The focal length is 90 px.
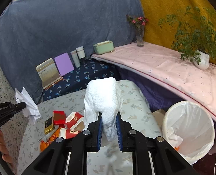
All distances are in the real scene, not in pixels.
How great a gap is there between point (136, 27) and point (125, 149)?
1148 millimetres

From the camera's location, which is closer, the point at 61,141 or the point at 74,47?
the point at 61,141

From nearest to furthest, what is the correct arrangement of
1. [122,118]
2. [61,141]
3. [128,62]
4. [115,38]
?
[61,141], [122,118], [128,62], [115,38]

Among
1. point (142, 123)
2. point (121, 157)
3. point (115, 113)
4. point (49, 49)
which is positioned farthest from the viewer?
point (49, 49)

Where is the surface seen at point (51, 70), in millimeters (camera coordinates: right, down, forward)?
(-590, -186, 806)

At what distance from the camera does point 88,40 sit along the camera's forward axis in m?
0.904

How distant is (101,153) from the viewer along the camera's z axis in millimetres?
215

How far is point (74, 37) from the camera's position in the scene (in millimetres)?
815

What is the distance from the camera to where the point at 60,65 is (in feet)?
2.781

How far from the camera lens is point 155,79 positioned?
0.413 meters

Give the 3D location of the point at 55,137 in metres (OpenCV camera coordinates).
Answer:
(-0.196, 0.181, 0.253)

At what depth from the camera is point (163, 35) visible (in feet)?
2.516

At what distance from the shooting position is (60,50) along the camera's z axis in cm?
82.8

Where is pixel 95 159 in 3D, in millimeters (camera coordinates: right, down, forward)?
(-37, 210, 199)

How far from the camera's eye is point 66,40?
2.604 feet

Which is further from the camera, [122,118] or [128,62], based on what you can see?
[128,62]

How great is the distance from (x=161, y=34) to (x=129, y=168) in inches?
46.75

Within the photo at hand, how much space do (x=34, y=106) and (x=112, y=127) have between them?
0.737 feet

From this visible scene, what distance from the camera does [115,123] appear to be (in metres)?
0.114

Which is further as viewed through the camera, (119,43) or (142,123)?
(119,43)

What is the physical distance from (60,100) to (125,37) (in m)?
1.072

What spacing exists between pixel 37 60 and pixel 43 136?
79.3 cm

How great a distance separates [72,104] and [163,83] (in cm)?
46.0
